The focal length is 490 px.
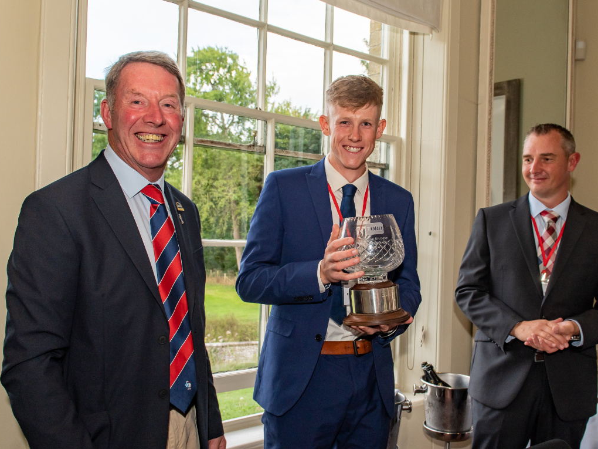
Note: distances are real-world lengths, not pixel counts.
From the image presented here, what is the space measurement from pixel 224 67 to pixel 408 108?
1208 millimetres

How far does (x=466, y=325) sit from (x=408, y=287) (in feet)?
4.70

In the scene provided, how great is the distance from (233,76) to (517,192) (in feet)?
6.77

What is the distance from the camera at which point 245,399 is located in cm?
226

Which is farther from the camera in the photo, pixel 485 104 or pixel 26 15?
pixel 485 104

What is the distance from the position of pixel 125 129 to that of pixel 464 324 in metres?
2.38

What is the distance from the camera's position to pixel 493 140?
3111 mm

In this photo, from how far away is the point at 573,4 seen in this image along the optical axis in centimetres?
380

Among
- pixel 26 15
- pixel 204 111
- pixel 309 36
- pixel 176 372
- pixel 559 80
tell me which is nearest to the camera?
pixel 176 372

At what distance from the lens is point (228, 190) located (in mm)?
2203

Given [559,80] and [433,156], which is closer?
[433,156]

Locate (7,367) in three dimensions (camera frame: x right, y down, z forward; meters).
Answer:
(-0.61, 0.30, 1.03)

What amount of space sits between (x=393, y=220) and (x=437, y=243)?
145 cm

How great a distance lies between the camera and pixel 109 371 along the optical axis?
1114 mm

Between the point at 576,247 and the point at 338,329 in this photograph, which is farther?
the point at 576,247

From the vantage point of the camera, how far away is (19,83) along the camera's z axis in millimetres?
1514

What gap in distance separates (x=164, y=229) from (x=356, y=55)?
5.97ft

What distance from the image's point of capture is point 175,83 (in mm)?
1301

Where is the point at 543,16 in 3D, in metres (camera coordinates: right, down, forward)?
(1.81, -1.54, 3.58)

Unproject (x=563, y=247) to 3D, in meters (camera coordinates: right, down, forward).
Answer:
(1.23, 0.11, 2.23)

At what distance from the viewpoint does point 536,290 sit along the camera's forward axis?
219 cm

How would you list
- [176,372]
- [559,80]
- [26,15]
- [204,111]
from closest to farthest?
[176,372]
[26,15]
[204,111]
[559,80]

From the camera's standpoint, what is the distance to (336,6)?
231 centimetres
